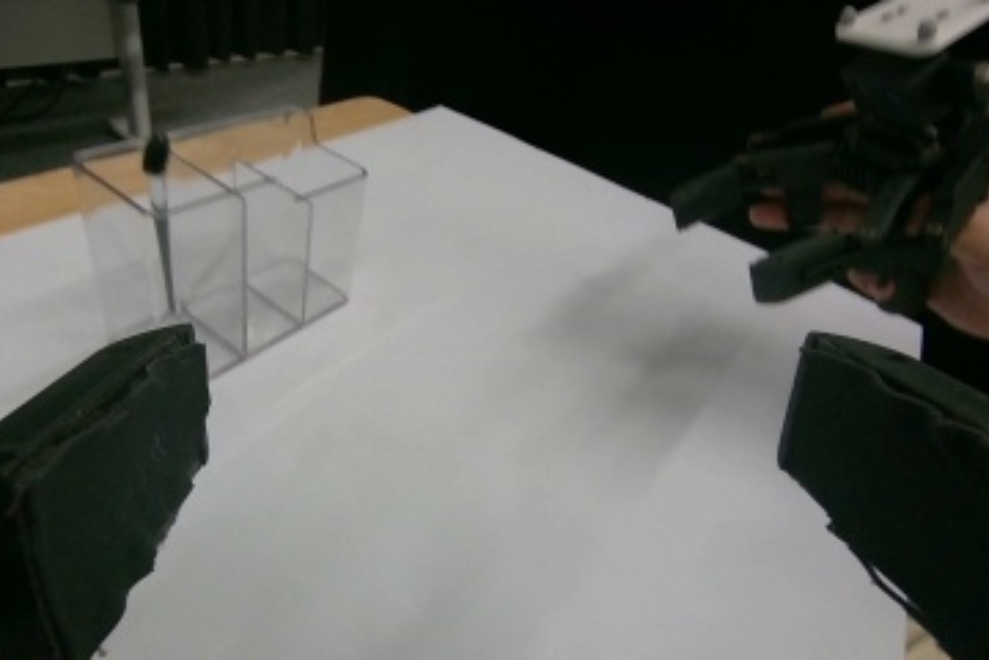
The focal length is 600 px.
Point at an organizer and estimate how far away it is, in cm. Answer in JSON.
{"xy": [237, 221], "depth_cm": 26.1}
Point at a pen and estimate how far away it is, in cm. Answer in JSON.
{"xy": [155, 158], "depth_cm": 27.3}
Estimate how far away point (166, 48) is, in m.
2.20
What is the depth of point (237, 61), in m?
2.45
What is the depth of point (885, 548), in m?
0.07
